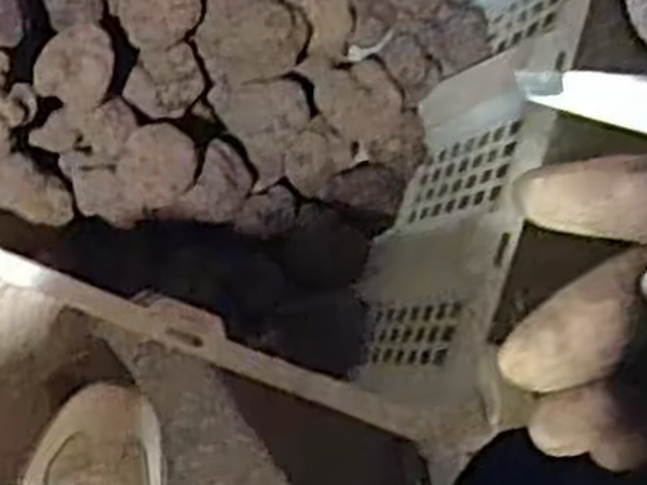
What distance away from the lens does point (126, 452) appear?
0.67m

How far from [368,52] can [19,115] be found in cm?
28.6

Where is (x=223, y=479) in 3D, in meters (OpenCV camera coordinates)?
(-0.071, 0.159, 0.730)

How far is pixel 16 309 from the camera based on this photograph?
2.322 ft

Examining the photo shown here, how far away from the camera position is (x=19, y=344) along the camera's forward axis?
2.322 ft

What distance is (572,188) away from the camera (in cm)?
26.0

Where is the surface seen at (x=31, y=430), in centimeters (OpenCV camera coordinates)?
(-19.9, 12.8, 70.5)

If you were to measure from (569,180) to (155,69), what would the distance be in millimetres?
441

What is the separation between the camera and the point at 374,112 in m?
0.72

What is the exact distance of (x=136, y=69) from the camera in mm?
657

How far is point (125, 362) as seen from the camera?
2.367 feet

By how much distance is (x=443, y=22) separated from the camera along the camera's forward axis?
731 mm

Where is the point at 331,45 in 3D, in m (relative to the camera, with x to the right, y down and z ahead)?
(0.004, -0.137, 0.729)

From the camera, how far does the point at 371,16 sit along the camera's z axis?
74.5 cm
